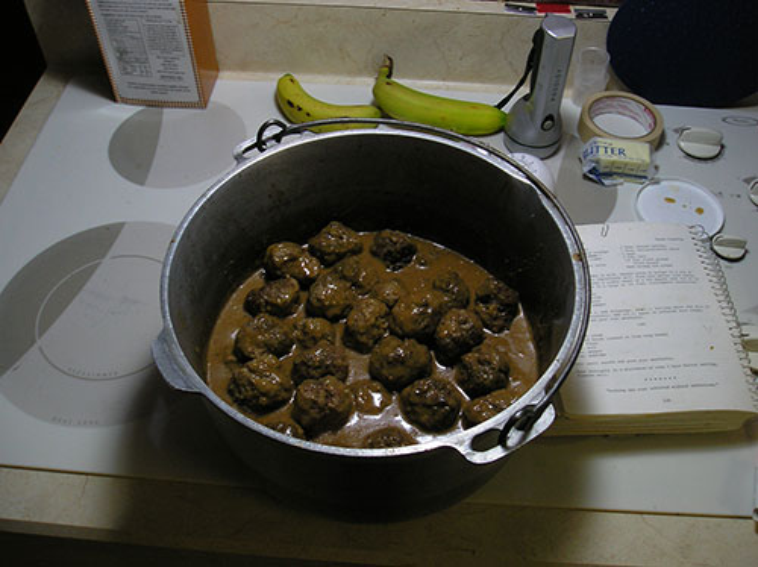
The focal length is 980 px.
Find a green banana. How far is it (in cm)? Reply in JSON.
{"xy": [434, 106], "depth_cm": 100.5}
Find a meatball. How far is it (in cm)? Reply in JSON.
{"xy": [259, 385], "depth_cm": 76.4}
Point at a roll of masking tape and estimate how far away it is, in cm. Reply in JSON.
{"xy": [620, 119], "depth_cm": 103.5}
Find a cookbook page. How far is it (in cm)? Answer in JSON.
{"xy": [654, 328], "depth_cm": 82.6}
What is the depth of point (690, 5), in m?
0.98
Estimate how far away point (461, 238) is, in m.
0.89
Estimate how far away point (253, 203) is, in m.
0.83
